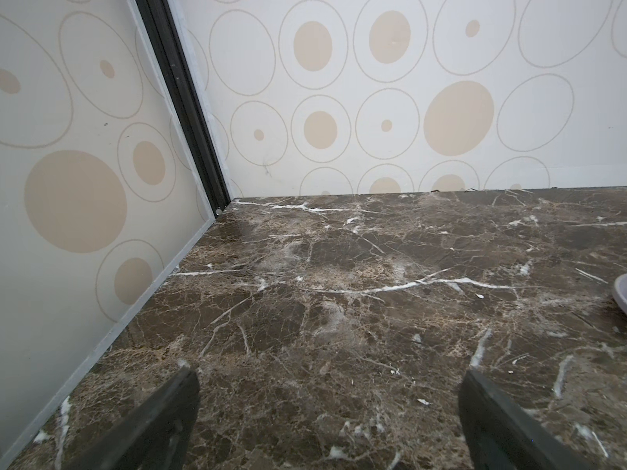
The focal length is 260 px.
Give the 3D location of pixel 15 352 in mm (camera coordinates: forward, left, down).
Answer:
(254, 268, 99)

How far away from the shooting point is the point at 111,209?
34.3 centimetres

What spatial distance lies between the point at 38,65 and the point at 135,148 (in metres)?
0.115

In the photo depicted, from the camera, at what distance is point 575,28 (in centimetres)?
33.0

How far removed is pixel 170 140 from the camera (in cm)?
44.0

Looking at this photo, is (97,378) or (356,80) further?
(356,80)

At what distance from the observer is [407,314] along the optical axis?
247 millimetres

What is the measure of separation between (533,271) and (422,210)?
0.516 ft

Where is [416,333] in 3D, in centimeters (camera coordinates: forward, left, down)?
(23.0, -9.2, 8.2)

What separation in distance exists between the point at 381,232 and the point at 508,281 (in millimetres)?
152

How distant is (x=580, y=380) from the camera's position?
18.1cm

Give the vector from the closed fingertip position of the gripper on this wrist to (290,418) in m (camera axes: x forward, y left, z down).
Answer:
(0.098, 0.021, 0.073)

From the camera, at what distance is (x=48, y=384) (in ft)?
0.909

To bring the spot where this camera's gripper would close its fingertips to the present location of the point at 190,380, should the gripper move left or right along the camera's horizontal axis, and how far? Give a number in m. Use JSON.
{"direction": "left", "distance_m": 0.046}

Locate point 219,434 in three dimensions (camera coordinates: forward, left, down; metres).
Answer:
(0.191, 0.066, 0.132)

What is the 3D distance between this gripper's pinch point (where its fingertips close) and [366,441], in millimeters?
115

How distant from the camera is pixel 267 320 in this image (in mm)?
265

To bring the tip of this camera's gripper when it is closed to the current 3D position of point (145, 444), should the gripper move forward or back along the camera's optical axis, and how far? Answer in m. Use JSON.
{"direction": "back", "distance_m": 0.023}

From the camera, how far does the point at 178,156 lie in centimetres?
45.7

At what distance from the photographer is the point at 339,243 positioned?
1.146 ft

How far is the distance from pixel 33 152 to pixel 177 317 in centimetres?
19.9

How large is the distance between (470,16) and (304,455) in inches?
19.57

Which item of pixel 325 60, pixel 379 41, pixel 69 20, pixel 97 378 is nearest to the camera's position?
pixel 97 378

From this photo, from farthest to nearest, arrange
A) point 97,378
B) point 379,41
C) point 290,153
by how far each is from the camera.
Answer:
point 290,153 → point 379,41 → point 97,378

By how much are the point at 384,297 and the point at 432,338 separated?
5.9 centimetres

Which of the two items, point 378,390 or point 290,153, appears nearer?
point 378,390

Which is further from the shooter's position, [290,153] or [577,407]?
[290,153]
